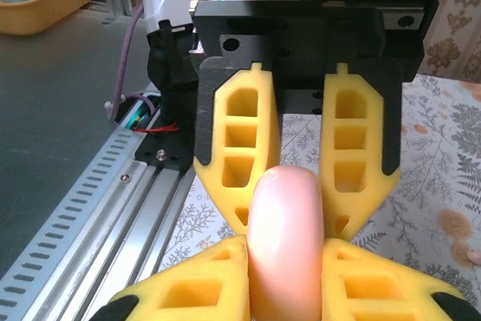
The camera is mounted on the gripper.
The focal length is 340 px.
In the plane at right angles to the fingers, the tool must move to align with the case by 0.0 cm to the left and 1.3 cm up.
